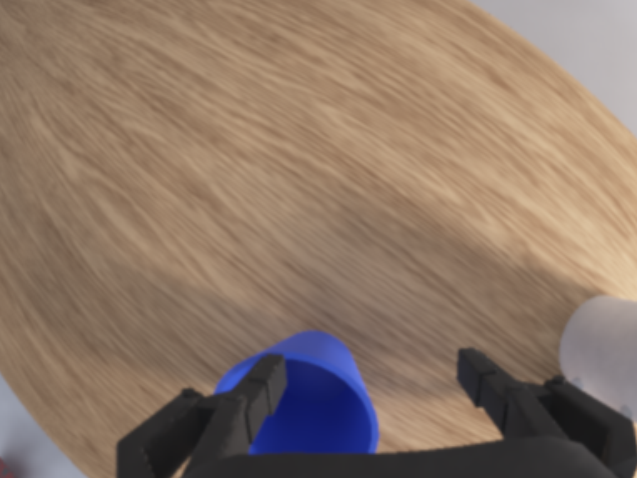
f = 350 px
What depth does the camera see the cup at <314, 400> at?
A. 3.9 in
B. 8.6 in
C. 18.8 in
B. 8.6 in

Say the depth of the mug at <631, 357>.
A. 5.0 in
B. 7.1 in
A. 5.0 in

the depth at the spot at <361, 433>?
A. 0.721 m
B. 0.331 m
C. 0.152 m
C. 0.152 m

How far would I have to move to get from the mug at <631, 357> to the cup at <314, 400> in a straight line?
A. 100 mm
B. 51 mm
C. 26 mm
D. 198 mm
D. 198 mm

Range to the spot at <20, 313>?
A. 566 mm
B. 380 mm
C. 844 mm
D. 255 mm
D. 255 mm

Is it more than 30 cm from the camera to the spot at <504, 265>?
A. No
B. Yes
A. No

